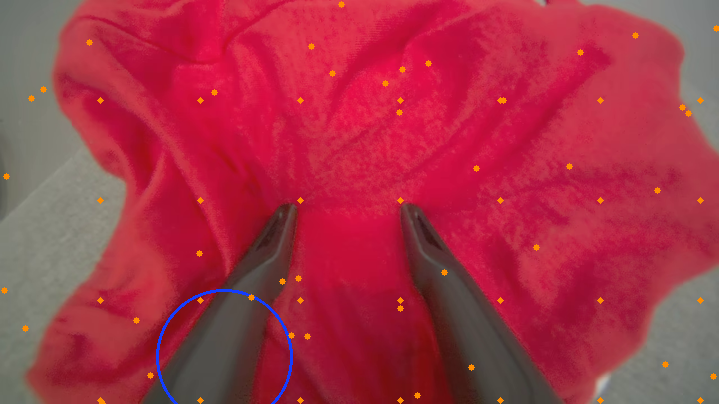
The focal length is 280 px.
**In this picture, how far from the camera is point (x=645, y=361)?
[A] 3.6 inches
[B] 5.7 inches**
A

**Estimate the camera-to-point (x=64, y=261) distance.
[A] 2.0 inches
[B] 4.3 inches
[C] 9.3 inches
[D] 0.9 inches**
B

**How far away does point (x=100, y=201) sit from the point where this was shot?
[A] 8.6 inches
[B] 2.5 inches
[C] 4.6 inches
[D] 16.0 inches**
C

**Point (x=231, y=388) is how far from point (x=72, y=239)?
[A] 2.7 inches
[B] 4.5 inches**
B

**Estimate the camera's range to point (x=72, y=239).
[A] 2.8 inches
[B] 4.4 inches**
B

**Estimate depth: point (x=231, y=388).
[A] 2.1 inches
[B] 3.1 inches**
A

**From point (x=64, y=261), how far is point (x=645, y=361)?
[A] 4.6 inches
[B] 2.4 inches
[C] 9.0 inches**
C

